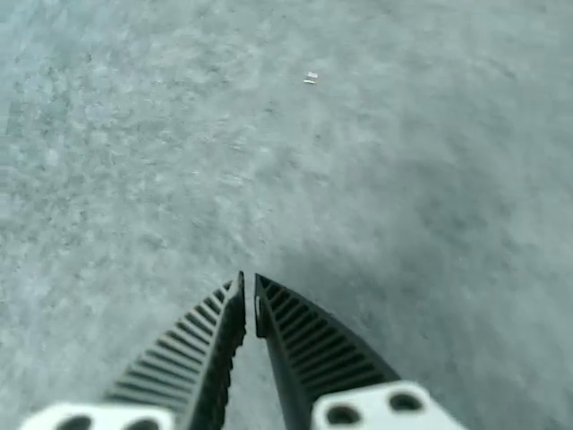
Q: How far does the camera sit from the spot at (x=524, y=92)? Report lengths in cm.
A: 19.6 cm
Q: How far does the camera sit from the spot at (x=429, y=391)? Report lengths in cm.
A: 16.5 cm
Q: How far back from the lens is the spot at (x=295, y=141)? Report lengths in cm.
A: 18.3 cm
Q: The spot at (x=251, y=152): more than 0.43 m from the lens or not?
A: No
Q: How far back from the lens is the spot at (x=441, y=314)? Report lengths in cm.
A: 17.1 cm
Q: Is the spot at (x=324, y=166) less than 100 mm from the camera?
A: No
